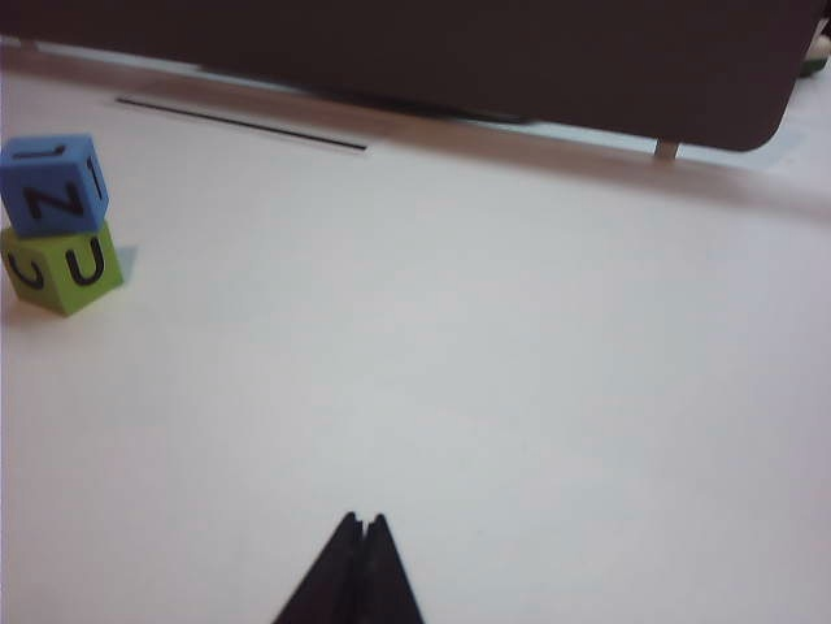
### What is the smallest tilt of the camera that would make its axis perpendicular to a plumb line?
~36°.

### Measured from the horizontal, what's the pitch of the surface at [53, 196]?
~89°.

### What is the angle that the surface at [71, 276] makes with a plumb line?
~1°.

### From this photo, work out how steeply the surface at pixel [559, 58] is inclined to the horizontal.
~86°.

